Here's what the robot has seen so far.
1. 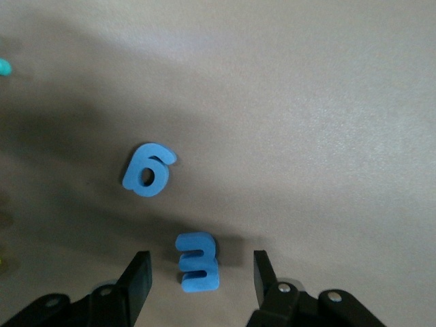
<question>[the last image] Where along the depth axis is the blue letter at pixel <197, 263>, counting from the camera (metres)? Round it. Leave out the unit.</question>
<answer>0.16</answer>
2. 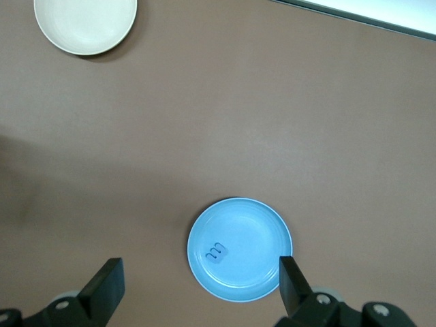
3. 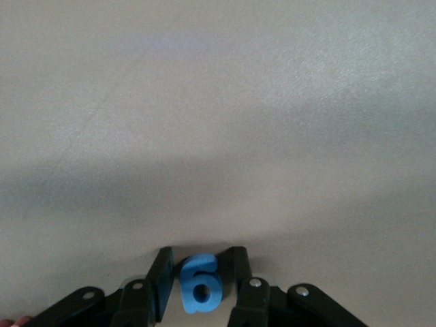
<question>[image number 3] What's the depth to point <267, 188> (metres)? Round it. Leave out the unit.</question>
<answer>0.15</answer>
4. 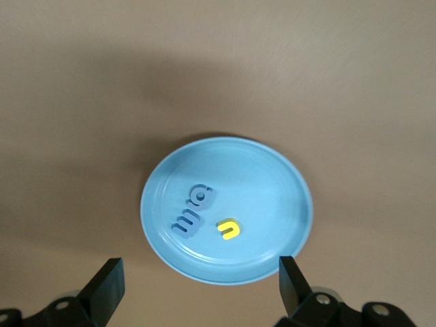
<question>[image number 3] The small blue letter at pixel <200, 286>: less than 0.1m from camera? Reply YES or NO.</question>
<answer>NO.</answer>
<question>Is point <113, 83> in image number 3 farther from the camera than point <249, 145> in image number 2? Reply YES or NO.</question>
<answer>NO.</answer>
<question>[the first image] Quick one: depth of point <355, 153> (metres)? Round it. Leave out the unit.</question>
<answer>0.16</answer>
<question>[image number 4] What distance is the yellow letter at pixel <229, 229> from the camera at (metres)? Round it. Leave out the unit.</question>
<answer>0.33</answer>
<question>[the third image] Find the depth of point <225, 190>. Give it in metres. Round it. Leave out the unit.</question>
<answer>0.15</answer>
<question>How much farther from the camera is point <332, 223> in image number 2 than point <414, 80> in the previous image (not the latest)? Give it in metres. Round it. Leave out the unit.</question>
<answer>0.37</answer>
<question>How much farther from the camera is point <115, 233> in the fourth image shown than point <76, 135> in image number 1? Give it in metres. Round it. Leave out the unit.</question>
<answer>0.18</answer>
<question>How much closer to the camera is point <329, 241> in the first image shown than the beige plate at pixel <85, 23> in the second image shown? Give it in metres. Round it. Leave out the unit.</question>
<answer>0.35</answer>
